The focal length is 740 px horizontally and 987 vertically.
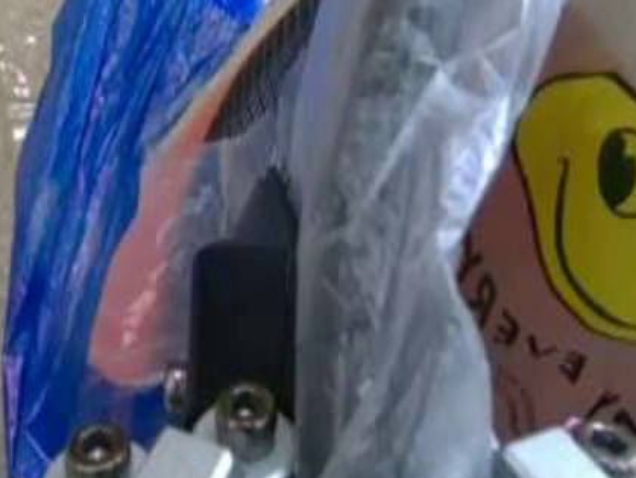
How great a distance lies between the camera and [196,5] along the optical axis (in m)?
0.146

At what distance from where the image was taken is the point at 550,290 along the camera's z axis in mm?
237

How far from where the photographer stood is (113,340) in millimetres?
157

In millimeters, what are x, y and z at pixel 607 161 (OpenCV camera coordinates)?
(80, -16, 219)

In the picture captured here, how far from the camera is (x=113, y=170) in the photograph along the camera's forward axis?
156 mm

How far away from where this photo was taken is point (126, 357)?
15.4cm

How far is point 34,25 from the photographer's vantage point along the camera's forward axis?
529 millimetres

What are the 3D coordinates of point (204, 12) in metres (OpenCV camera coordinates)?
(-0.023, -0.034, 0.146)

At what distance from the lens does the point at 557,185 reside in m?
0.228

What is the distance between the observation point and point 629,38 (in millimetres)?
208

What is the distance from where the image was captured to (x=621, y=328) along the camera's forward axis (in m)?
0.226

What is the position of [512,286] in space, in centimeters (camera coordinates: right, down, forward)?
(6.0, 1.1, 24.3)
